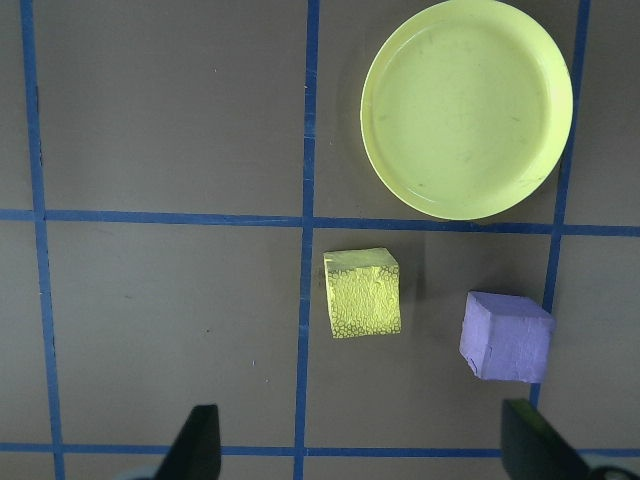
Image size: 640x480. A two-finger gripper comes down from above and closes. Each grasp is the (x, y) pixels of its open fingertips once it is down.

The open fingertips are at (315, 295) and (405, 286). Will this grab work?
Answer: Yes

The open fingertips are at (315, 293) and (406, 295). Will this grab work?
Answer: Yes

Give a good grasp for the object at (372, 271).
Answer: [[316, 294], [404, 286]]

